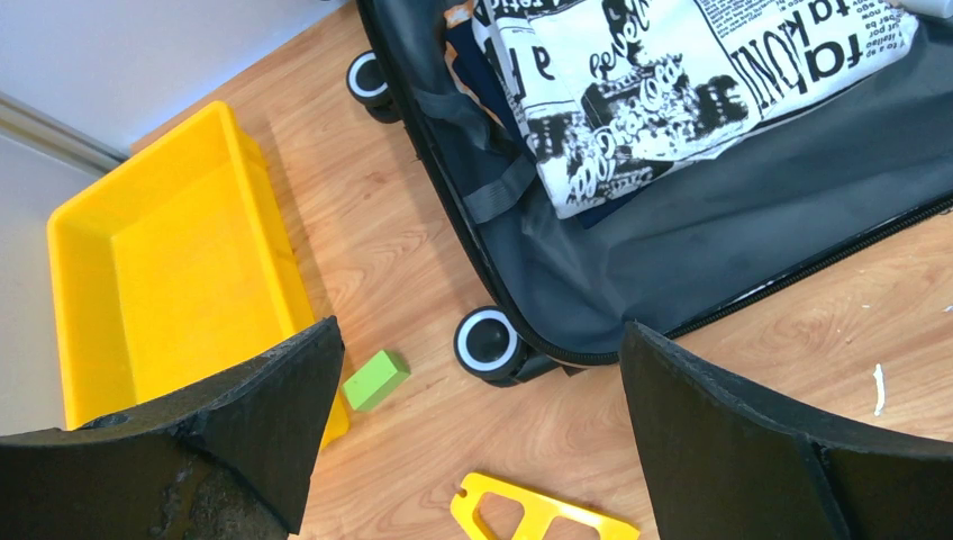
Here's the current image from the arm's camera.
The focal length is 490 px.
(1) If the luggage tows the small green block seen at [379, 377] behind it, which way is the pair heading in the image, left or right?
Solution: Right.
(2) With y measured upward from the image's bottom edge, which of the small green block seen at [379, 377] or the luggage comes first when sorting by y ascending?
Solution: The small green block.
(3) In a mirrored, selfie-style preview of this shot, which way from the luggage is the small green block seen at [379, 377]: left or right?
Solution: Right.
